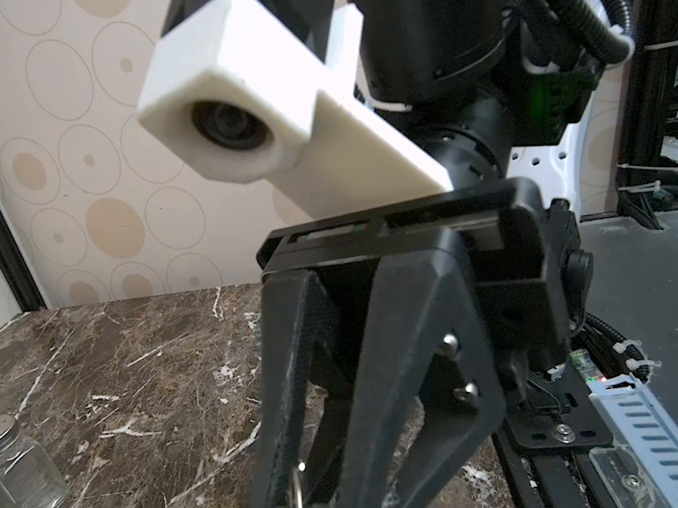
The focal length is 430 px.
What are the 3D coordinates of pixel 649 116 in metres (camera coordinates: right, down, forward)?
(0.404, -0.166, 0.625)

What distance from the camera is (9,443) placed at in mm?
309

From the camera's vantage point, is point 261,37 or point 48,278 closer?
point 261,37

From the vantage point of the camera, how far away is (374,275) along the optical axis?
133 millimetres

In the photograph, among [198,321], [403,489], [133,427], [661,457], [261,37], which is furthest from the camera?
[198,321]

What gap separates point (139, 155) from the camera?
0.67 metres

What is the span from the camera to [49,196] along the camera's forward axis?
70.1 centimetres

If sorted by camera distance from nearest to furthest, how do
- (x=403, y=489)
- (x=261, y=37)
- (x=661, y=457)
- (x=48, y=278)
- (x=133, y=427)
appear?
(x=261, y=37)
(x=403, y=489)
(x=661, y=457)
(x=133, y=427)
(x=48, y=278)

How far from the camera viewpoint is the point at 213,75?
87 millimetres

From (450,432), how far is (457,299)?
4.0cm

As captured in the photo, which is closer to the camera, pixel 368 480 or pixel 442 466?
pixel 368 480

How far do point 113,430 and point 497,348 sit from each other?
42.4 centimetres

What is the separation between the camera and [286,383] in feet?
0.40

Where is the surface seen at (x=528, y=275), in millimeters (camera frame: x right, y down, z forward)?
(54, 6, 131)

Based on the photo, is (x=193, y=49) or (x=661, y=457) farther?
(x=661, y=457)

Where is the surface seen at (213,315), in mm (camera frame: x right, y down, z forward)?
(-183, 84, 603)

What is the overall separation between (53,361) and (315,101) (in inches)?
24.21

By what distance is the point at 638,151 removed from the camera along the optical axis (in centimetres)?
64.2

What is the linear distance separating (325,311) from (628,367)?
0.39 meters

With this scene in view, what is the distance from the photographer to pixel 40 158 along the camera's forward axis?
67.7 centimetres

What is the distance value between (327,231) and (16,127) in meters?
0.74

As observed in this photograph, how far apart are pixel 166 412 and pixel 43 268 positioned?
0.50m

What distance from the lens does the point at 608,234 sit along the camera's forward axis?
0.64m
